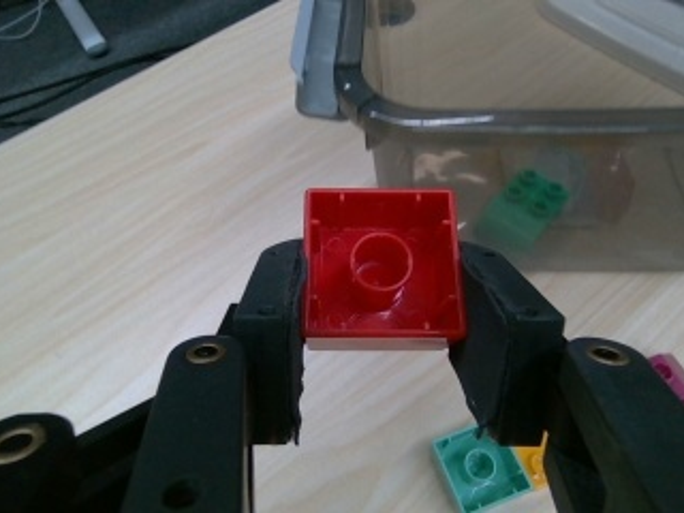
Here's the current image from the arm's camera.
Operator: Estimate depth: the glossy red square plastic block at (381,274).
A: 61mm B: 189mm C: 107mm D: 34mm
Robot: C
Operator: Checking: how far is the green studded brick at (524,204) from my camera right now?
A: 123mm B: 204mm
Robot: B
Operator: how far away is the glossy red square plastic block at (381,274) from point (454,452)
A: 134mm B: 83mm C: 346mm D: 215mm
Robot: A
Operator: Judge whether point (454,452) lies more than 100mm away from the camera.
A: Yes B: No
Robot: A
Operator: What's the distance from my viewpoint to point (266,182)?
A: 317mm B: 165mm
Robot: A
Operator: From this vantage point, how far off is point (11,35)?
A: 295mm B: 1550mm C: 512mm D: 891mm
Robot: B
